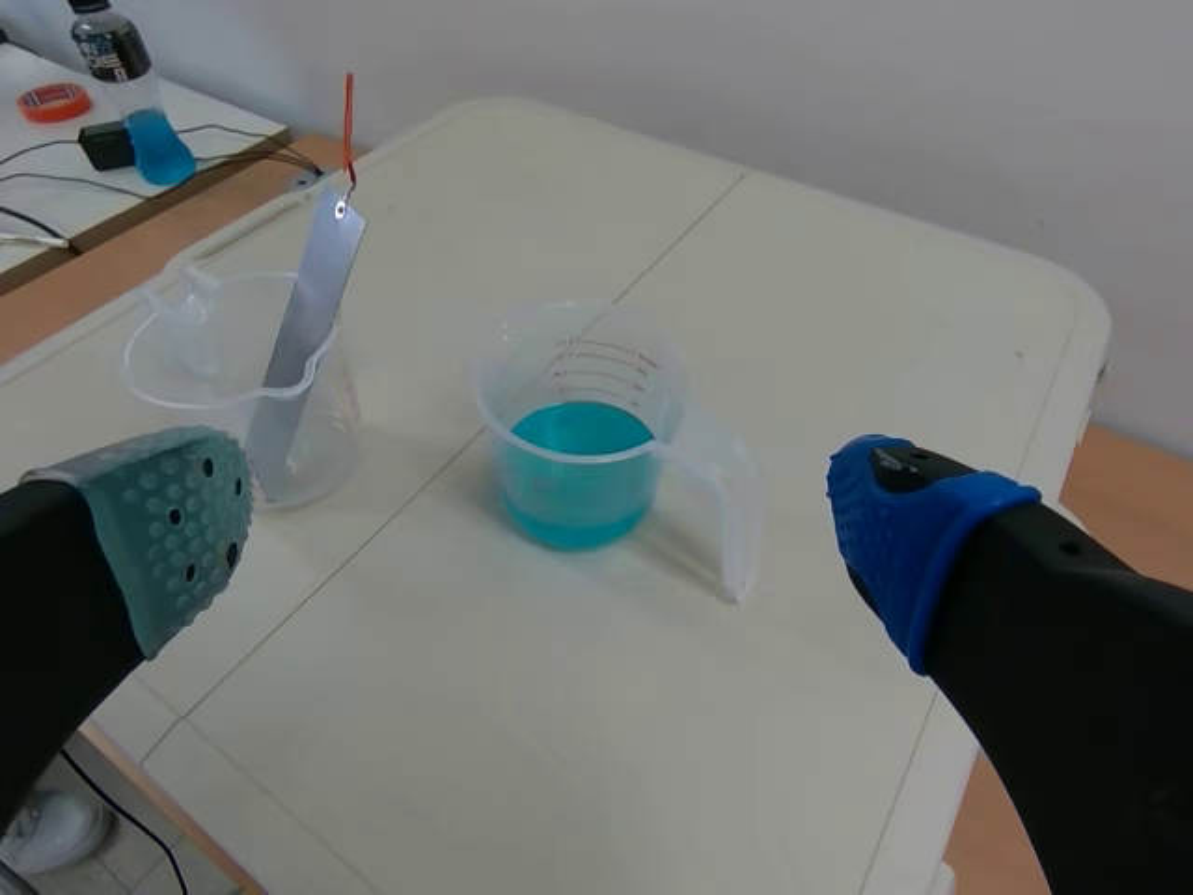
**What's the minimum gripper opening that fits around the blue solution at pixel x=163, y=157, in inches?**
about 2.3 inches

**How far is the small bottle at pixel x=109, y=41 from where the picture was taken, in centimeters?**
about 81.7 centimeters

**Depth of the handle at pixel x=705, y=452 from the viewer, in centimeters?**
about 29.4 centimeters

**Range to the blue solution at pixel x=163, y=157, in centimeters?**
about 93.4 centimeters

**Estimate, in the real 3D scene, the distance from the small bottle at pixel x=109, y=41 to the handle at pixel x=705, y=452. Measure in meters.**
about 0.922 meters

